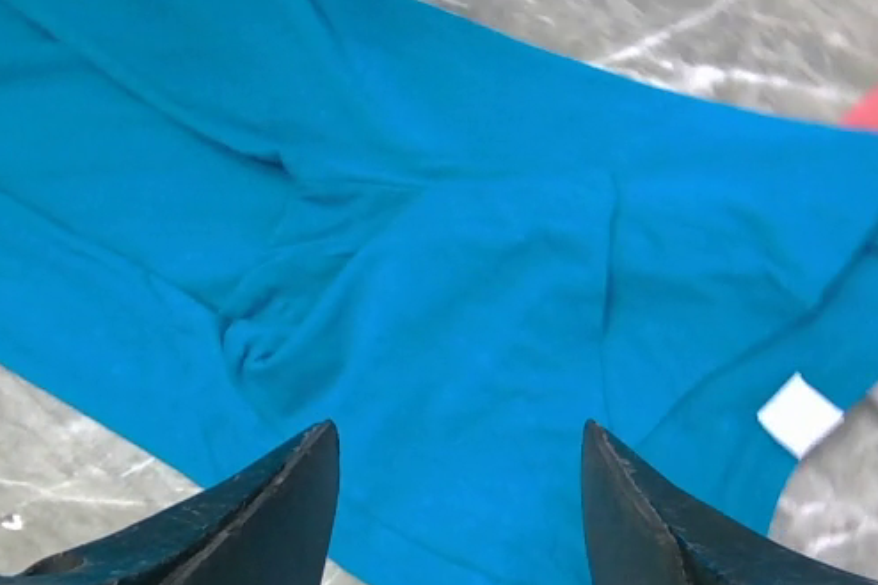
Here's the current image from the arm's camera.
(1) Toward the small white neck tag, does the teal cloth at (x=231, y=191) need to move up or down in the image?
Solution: down
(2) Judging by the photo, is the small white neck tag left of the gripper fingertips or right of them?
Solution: right
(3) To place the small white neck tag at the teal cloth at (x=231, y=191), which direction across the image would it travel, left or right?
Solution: left
